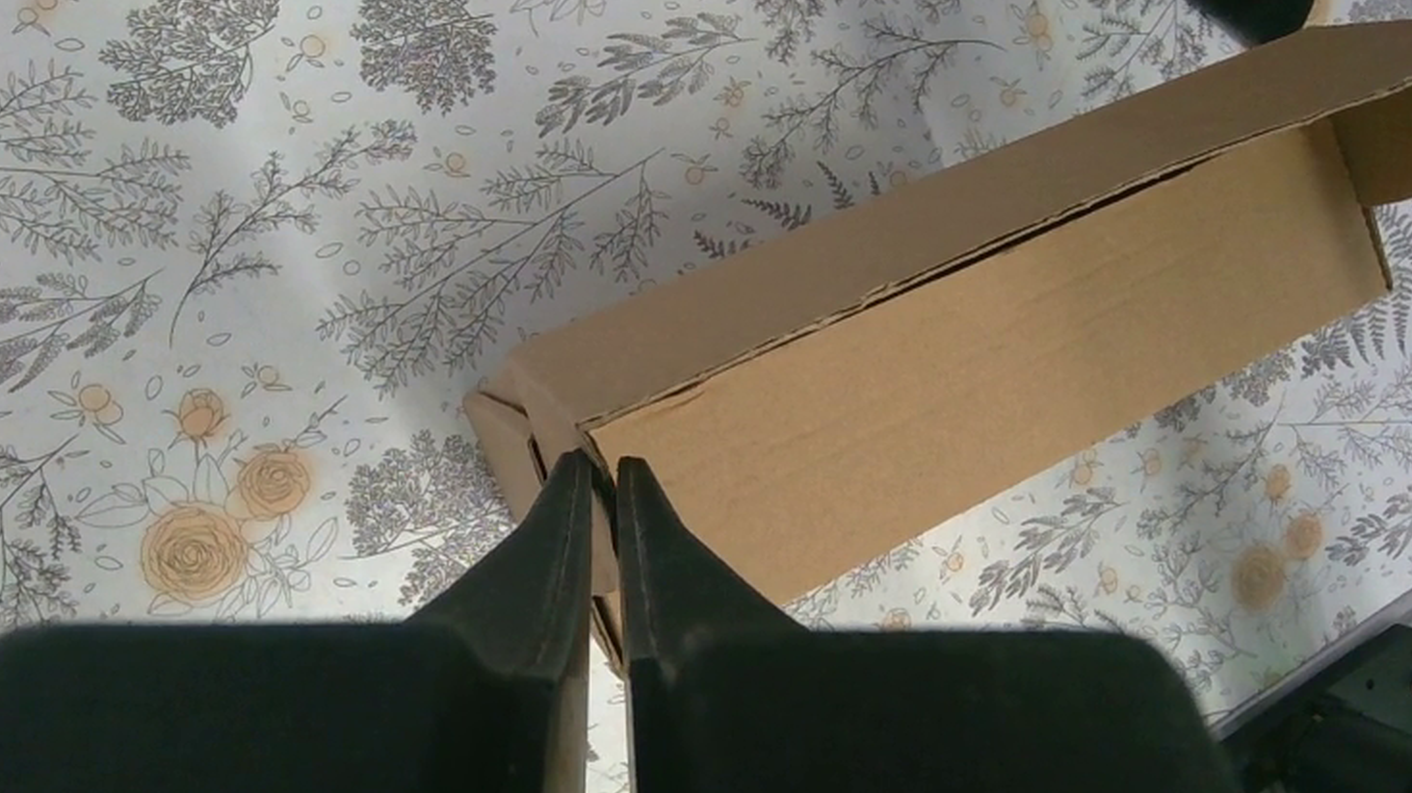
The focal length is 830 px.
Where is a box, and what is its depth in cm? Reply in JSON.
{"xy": [873, 368], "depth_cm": 19.7}
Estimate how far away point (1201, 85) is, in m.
0.22
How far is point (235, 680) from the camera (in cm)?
3.2
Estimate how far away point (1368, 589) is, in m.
0.50
